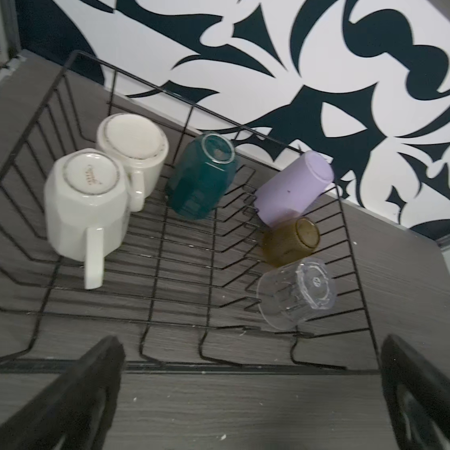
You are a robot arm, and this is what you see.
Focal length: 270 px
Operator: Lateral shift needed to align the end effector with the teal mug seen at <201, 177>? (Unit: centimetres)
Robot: left: 5.8 cm
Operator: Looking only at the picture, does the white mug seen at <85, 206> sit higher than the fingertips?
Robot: yes
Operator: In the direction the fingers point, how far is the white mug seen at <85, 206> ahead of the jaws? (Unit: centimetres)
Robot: 14.5 cm
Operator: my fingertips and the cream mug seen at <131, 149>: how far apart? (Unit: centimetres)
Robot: 27.9 cm
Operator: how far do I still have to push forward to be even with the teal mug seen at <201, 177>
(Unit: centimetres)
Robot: 25.7 cm
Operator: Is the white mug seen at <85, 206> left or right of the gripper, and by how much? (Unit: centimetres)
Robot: left: 14.1 cm
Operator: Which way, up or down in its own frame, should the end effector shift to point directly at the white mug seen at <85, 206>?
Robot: down
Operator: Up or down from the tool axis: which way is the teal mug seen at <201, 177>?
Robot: down
